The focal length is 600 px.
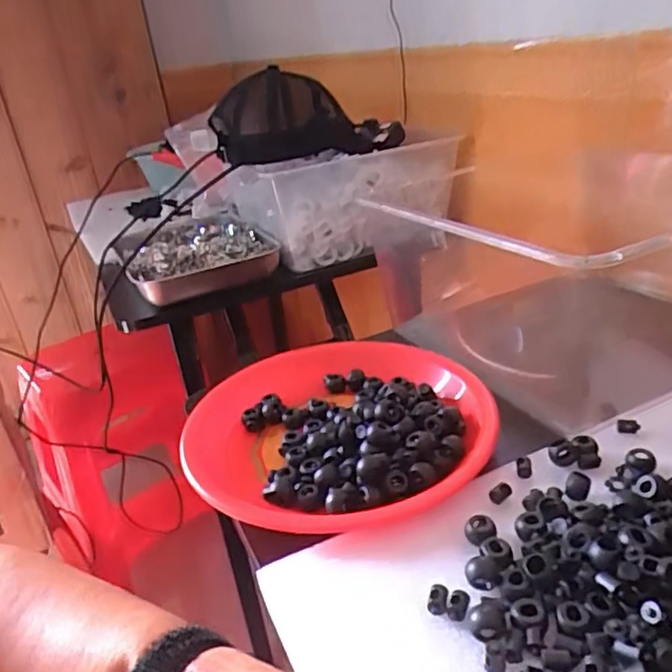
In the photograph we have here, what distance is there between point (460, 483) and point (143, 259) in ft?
1.768

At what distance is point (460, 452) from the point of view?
0.407 m

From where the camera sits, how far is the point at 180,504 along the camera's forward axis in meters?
1.208

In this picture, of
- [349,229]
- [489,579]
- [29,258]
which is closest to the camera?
[489,579]

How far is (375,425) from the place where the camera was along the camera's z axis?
1.341ft

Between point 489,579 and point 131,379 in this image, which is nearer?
point 489,579

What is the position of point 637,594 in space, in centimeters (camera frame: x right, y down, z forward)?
(14.3, 12.3, 28.3)

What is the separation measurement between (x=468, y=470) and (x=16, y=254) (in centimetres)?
139.3

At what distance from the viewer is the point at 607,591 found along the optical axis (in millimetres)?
289

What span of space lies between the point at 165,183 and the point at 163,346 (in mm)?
338

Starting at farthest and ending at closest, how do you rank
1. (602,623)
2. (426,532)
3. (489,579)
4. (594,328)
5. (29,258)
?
1. (29,258)
2. (594,328)
3. (426,532)
4. (489,579)
5. (602,623)

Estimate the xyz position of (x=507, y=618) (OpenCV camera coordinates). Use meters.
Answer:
(0.084, 0.139, 0.293)

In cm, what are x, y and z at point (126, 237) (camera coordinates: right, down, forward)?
(-32.1, -15.1, 91.2)

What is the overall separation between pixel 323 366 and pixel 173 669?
324 mm

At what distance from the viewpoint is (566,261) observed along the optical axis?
1.143 ft

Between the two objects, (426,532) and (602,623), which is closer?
(602,623)

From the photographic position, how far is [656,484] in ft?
1.163

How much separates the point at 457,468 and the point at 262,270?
45.5cm

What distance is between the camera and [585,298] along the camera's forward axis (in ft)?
2.094

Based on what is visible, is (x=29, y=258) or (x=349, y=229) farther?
(x=29, y=258)

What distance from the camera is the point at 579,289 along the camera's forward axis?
635 mm

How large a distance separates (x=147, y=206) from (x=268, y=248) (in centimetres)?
50.7

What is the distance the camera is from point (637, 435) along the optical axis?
0.417 m
